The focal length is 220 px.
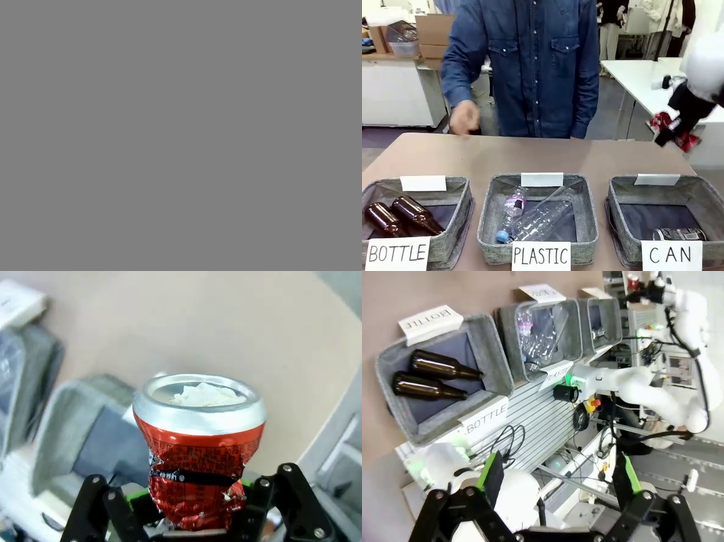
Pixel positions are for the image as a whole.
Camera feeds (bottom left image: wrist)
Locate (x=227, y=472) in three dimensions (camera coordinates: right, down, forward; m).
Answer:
(0.022, 0.031, 0.098)

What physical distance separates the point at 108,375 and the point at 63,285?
0.598 feet

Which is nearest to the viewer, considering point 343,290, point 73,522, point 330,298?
point 73,522

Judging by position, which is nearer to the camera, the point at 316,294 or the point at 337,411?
the point at 316,294

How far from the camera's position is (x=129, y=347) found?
0.316m

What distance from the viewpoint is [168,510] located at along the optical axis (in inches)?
3.83

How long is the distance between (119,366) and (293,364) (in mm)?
269

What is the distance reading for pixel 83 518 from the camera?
8.6 cm

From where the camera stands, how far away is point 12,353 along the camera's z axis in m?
0.309

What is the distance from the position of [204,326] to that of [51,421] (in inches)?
9.78

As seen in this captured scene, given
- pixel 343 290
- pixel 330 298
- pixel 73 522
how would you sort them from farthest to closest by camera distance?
pixel 343 290
pixel 330 298
pixel 73 522

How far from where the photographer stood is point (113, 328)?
0.311m

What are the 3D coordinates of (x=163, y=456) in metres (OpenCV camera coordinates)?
(-0.008, 0.023, 0.099)

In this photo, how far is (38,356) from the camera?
25.9cm

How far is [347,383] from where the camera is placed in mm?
311

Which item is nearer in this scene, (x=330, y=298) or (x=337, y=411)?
(x=330, y=298)

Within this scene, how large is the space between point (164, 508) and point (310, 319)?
34.6cm

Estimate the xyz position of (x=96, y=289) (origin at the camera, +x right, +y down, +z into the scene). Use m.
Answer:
(-0.135, -0.186, 0.298)

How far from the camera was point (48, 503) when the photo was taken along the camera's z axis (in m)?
0.278

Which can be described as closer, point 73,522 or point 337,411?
point 73,522

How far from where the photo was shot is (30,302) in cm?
25.3

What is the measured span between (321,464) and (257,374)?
1.320 m

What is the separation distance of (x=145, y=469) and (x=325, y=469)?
4.540 ft
